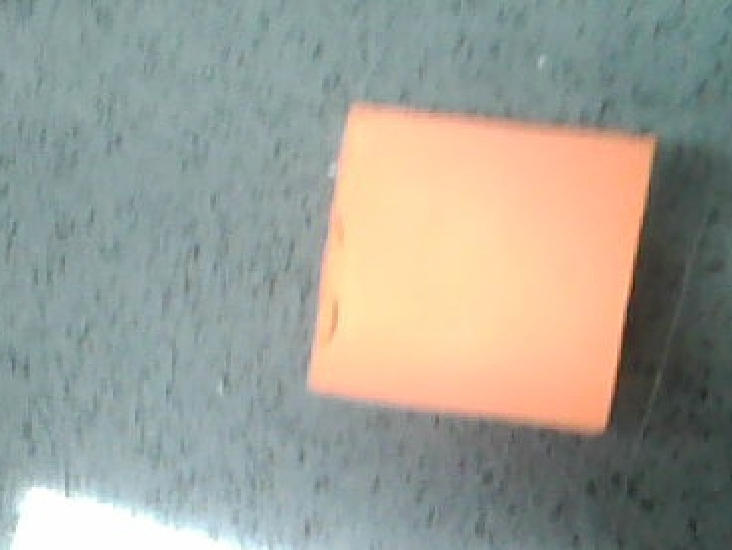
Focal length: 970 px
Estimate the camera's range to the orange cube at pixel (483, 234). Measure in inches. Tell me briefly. That's 7.6 in.
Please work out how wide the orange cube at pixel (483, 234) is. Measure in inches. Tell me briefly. My estimate is 2.4 in.
